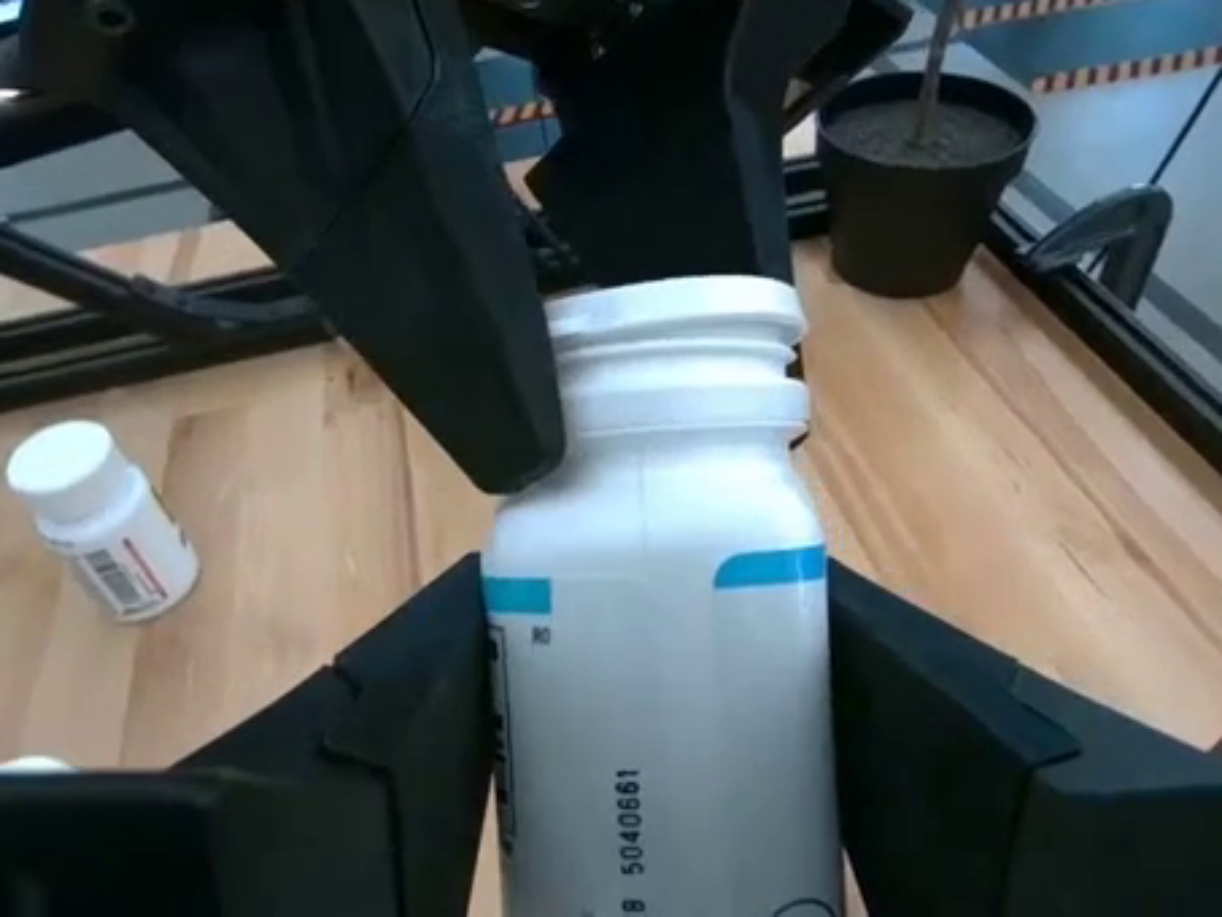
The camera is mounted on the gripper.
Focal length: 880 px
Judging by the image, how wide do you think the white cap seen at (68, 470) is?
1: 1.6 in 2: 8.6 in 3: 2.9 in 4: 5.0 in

1

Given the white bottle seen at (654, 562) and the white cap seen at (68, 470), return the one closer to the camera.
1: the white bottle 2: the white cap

1

